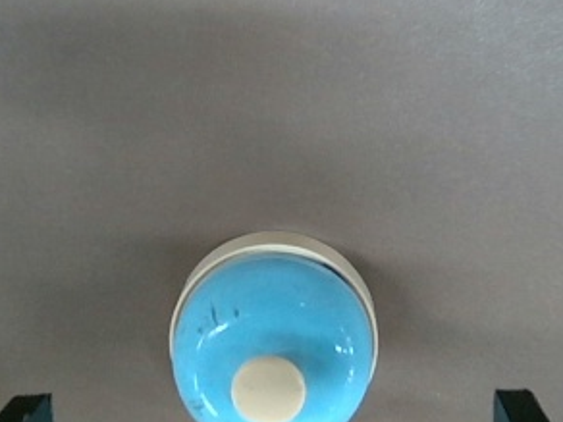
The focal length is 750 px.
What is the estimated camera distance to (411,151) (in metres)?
0.225

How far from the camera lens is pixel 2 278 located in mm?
244

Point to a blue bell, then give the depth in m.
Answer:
(274, 343), 0.208 m

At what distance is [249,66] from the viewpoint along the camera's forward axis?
0.222 m

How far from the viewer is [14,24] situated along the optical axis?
224mm

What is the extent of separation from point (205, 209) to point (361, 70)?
0.211 feet

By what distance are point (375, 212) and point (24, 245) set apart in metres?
0.111

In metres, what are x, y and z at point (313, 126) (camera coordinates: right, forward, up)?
(0.010, 0.226, 0.026)

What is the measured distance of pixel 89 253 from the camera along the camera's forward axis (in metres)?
0.241

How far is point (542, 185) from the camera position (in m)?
0.225

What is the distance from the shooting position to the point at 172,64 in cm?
22.4

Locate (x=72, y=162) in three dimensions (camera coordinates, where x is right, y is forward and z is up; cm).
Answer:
(-6.4, 23.3, 1.5)

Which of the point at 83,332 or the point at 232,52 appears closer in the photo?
the point at 232,52

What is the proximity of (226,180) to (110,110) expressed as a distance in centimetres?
4.1

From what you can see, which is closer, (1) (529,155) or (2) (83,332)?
(1) (529,155)

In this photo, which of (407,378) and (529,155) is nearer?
(529,155)

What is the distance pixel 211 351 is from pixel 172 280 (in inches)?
1.46

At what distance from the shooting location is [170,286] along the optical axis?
242mm
